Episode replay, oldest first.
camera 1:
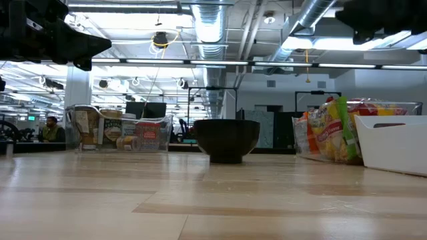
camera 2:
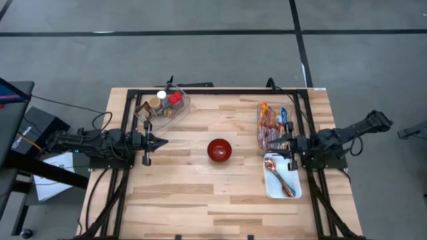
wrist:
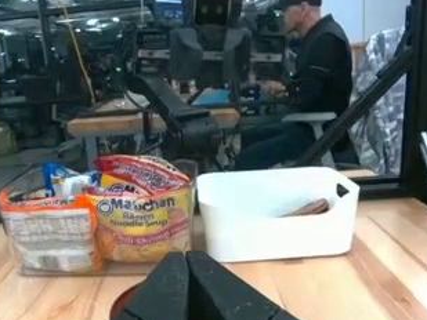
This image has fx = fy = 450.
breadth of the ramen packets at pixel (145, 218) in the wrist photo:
12.1 cm
